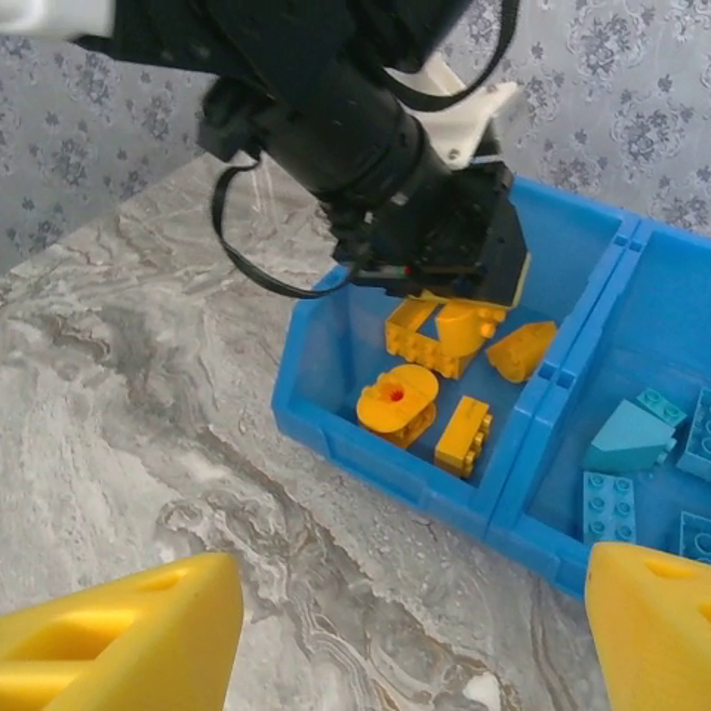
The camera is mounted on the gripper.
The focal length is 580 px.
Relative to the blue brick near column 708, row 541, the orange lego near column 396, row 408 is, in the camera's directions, 188 mm to the left, 77 mm up and 43 mm forward.
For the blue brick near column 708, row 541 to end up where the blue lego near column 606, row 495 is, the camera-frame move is 56 mm to the left, 24 mm up and 17 mm forward.
